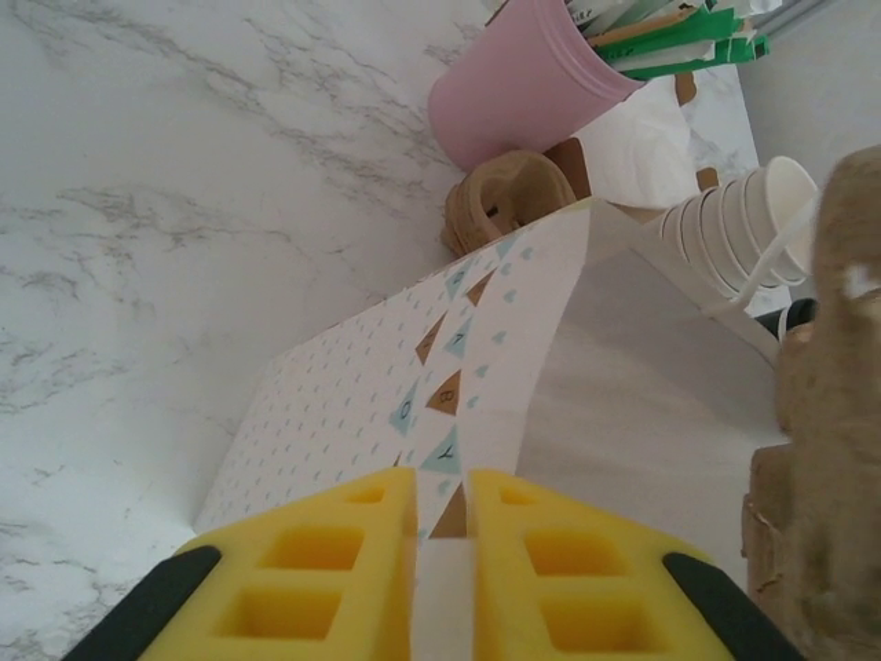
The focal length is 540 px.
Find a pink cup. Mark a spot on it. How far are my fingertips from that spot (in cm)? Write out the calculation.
Where the fingertips would meet: at (444, 497), depth ~ 9.5 cm
Pink cup: at (530, 83), depth ~ 37.0 cm
Ahead = object depth - fingertip depth = 37.0 - 9.5 = 27.5 cm
Right of the fingertips ~ 6.3 cm
Down from the fingertips ~ -20.0 cm
Distance = sqrt(ahead**2 + right**2 + down**2) = sqrt(27.5**2 + 6.3**2 + (-20.0)**2) = 34.6 cm
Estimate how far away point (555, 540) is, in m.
0.07
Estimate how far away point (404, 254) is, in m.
0.42
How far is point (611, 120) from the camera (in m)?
0.51
